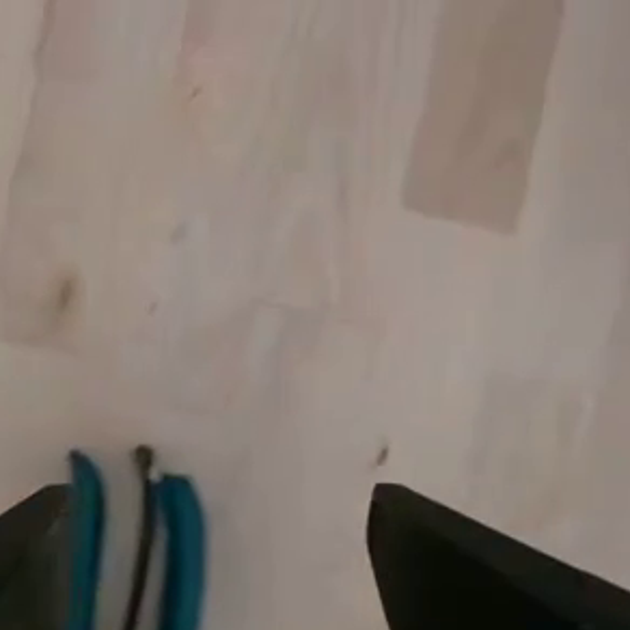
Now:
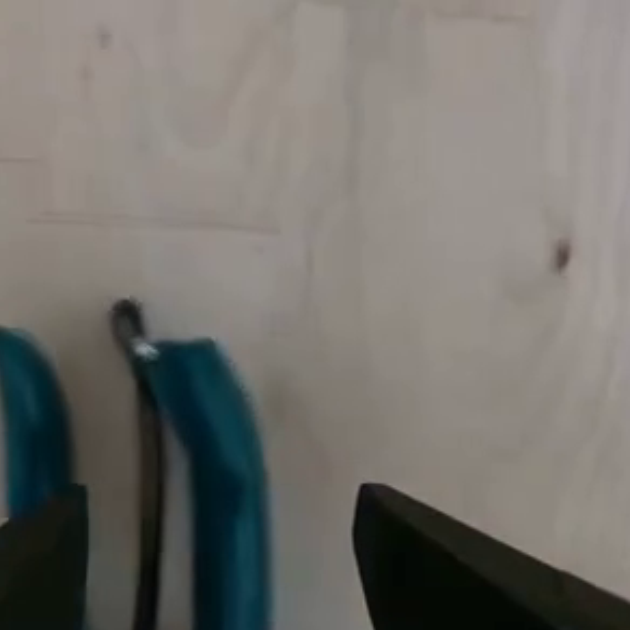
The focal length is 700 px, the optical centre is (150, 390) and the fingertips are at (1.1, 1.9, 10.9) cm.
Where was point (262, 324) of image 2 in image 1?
[216, 470]
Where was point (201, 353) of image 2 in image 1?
[182, 482]
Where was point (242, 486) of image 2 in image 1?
[192, 559]
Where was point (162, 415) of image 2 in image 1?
[158, 514]
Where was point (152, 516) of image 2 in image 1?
[141, 565]
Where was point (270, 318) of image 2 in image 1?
[222, 467]
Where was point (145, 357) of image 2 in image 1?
[153, 480]
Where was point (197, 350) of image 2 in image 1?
[180, 480]
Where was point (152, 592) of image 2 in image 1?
[135, 612]
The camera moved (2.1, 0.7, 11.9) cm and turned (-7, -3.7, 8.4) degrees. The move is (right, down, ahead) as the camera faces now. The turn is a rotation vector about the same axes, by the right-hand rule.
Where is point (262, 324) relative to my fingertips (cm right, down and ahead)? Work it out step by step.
Same point in image 1: (216, 470)
Lens distortion: small
Corrected for the turn = (216, 470) rotated by (7, 3.7, -8.4) degrees = (266, 371)
Disparity in y = 371 − 324 = 47 px
Pixels from centre = 371 − 390 = -19 px
Depth = (focal length × move down − pixels from centre × move ahead) ÷ disparity = (700 × 0.7 − (-19) × 11.9) ÷ 47 = (490 − (-226.1)) ÷ 47 = 716.1 ÷ 47 = 15.2 cm
Right of the camera = (x − centre x) × depth ÷ focal length = (262 − 150) × 15.2 ÷ 700 = 2.4 cm
Down from the camera = (y − centre y) × depth ÷ focal length = (324 − 390) × 15.2 ÷ 700 = -1.4 cm
Offset = (right, down, depth) − fingertips = (2.4, -1.4, 15.2) − (1.1, 1.9, 10.9) = (1.3, -3.3, 4.3) cm
Between the fingers? no
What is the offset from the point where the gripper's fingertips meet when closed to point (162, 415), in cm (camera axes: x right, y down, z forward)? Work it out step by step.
Same point in image 1: (158, 514)
Lens distortion: small
Corrected for the turn = (158, 514) rotated by (7, 3.7, -8.4) degrees = (214, 422)
Disparity in x = 214 − 162 = 52 px
Pixels from centre = 214 − 150 = 64 px
Depth = (focal length × move right − pixels from centre × move ahead) ÷ disparity = (700 × 2.1 − 64 × 11.9) ÷ 52 = (1470 − 761.6) ÷ 52 = 708.4 ÷ 52 = 13.6 cm
Right of the camera = (x − centre x) × depth ÷ focal length = (162 − 150) × 13.6 ÷ 700 = 0.2 cm
Down from the camera = (y − centre y) × depth ÷ focal length = (415 − 390) × 13.6 ÷ 700 = 0.5 cm
Offset = (right, down, depth) − fingertips = (0.2, 0.5, 13.6) − (1.1, 1.9, 10.9) = (-0.9, -1.4, 2.7) cm
Between the fingers? no
